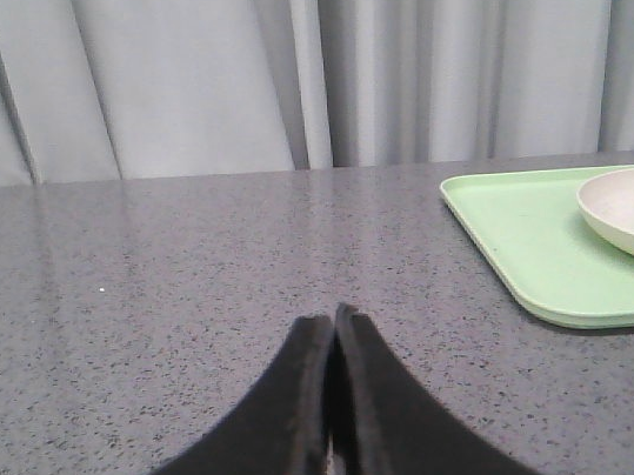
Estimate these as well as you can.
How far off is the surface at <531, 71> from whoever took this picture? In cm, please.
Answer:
around 62.2 centimetres
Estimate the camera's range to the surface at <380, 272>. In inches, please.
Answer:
around 15.8 inches
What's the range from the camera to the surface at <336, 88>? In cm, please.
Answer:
around 63.6 centimetres
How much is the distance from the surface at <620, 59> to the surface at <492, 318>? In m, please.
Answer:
around 0.445 metres
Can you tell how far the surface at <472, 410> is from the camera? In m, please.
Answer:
around 0.263 metres
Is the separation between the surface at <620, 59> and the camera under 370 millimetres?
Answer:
nope
